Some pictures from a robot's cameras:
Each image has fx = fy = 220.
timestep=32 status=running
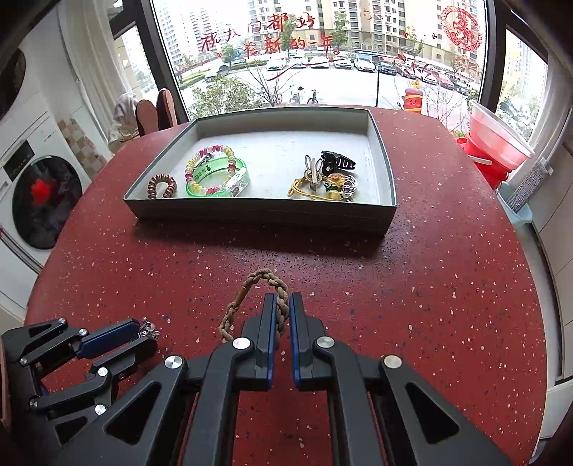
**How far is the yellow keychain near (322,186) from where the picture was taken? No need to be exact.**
approx. 9 inches

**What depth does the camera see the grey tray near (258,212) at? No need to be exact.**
approx. 7 inches

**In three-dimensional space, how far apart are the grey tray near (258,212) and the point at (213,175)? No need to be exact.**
approx. 4 inches

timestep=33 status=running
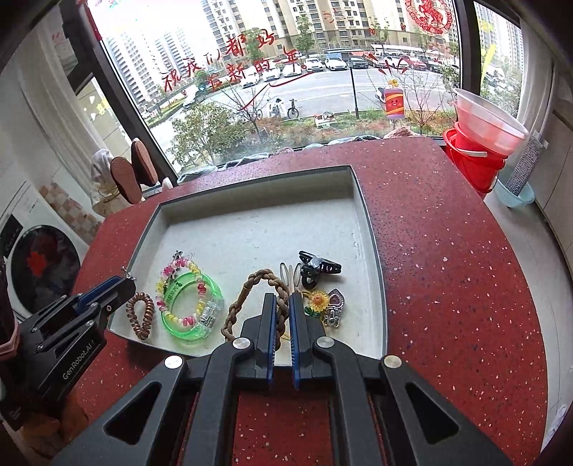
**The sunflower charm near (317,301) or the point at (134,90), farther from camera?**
the point at (134,90)

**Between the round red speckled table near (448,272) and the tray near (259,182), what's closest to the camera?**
the round red speckled table

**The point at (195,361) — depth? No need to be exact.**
approx. 3 inches

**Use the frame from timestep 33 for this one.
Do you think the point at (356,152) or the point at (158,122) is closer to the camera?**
the point at (356,152)

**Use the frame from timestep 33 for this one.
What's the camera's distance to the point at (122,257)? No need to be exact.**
approx. 13 inches

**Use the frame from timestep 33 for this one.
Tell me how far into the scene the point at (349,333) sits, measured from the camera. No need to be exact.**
approx. 7 inches

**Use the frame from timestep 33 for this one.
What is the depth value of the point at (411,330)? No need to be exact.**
approx. 6 inches

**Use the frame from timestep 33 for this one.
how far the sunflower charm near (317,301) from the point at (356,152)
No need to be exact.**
approx. 10 inches

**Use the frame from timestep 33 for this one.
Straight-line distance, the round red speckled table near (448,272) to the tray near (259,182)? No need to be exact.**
approx. 10 inches

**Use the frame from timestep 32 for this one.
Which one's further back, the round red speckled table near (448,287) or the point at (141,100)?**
the point at (141,100)

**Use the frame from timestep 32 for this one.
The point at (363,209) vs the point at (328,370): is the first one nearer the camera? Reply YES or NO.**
NO

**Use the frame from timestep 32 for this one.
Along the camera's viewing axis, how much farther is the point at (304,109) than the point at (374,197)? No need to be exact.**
approx. 3 inches

